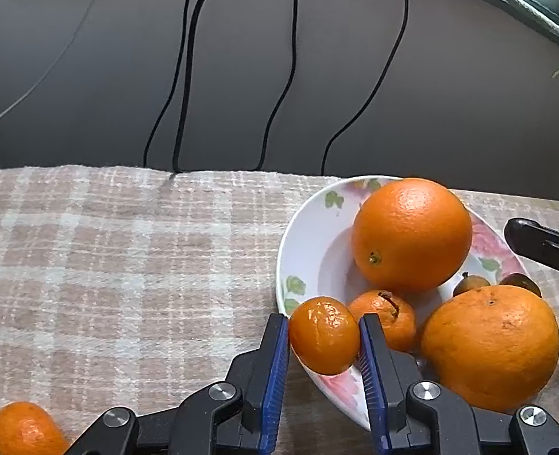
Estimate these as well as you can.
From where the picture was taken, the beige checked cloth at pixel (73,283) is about 0.170 meters away.
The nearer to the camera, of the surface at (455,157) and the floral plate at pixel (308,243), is the floral plate at pixel (308,243).
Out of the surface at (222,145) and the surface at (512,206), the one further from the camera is the surface at (222,145).
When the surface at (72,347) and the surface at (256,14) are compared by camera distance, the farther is the surface at (256,14).
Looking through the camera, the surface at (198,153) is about 0.403 meters away.
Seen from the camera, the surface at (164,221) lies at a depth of 0.212 meters.
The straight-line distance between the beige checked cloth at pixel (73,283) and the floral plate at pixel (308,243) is 0.134 meters.
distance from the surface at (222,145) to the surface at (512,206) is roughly 0.331 meters
